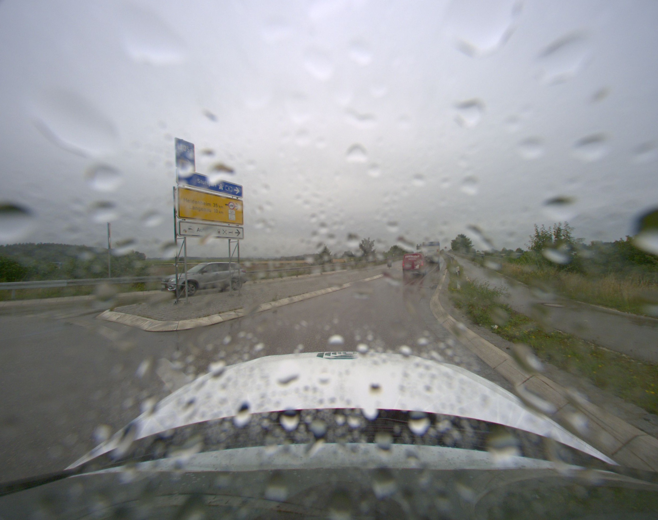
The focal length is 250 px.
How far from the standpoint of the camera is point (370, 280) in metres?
17.8

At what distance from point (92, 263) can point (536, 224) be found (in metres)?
31.9

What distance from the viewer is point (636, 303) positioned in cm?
647

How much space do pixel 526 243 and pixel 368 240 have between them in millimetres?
32826

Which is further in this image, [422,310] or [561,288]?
[561,288]

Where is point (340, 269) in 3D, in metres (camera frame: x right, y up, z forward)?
(0.83, -1.39, 31.02)

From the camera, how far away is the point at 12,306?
1051 cm

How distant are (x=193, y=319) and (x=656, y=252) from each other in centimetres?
1710

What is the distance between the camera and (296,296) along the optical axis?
9.71m

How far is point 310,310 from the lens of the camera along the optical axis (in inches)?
300

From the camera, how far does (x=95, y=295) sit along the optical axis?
12.3m

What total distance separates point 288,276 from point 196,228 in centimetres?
1419

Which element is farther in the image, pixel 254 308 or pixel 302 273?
pixel 302 273

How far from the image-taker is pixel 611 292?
7480 mm

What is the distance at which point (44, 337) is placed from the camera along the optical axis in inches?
211

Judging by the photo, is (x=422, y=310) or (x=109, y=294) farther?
(x=109, y=294)

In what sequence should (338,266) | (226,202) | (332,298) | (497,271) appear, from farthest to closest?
1. (338,266)
2. (497,271)
3. (332,298)
4. (226,202)

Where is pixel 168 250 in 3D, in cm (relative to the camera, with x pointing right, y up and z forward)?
(-520, 26, 777)

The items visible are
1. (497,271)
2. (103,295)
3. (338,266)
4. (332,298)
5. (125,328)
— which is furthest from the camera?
(338,266)

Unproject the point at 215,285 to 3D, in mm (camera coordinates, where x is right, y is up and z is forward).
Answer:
(-6142, -1351, 12777)

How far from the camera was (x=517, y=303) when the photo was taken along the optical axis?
7.13 m

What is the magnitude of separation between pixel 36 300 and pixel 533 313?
735 inches

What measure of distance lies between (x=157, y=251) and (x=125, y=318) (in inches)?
82.7
